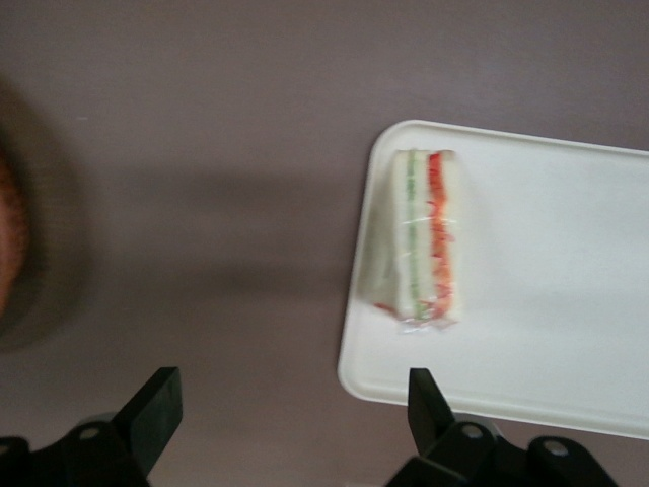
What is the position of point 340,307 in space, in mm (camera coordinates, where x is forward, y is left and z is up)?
(375, -12, -56)

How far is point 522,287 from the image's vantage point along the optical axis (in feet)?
1.174

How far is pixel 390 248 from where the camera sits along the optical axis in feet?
1.048

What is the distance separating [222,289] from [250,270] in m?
0.035

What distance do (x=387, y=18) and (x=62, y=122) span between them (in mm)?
290

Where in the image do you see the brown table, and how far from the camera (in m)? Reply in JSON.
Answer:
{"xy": [204, 151], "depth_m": 0.343}

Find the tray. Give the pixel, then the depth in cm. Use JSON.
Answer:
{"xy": [548, 305], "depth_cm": 36.1}

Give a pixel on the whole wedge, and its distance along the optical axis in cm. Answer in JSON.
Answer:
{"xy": [428, 238], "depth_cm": 29.0}

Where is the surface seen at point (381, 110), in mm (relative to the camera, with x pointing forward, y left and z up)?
(325, -45, 115)

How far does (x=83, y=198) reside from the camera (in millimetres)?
359

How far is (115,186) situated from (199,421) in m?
0.257

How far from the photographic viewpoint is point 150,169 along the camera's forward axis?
34.9 centimetres

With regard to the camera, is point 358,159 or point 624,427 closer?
point 358,159

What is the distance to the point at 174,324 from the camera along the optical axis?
0.390 meters

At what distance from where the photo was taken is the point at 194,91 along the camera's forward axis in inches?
12.97

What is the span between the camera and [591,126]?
1.046 ft

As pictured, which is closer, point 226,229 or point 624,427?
point 226,229

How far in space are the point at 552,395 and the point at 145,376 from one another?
0.413 meters

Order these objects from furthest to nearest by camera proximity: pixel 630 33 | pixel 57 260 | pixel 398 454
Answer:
pixel 398 454
pixel 57 260
pixel 630 33

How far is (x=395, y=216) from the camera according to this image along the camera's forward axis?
0.304m
